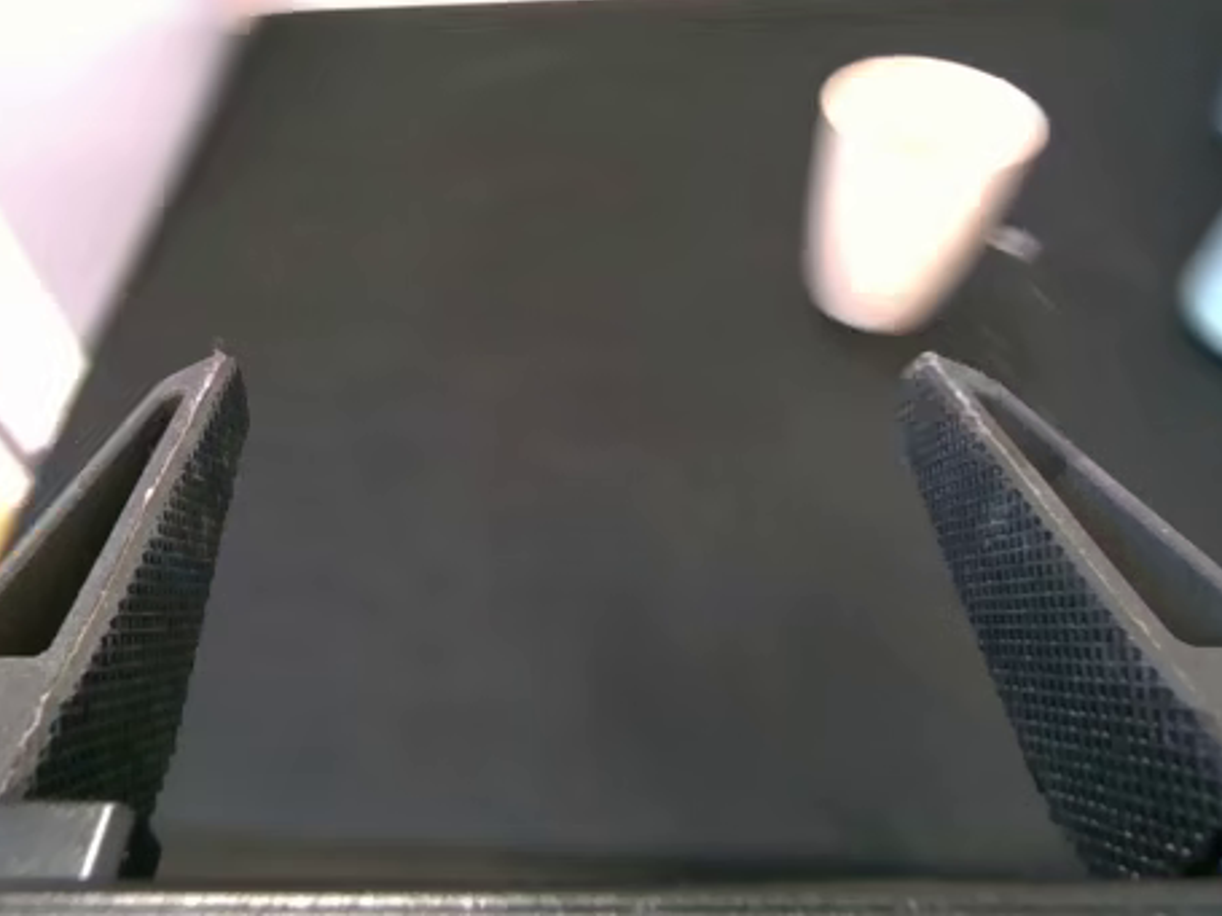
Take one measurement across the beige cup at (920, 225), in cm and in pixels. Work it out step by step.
Actual size ≈ 12.2 cm
Opposite edges: (908, 331), (941, 59)
Apparent size = sqrt((941 - 908)^2 + (331 - 59)^2) = 274 px
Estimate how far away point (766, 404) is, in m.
0.399
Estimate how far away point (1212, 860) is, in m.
0.066
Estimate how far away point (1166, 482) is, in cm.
35.4
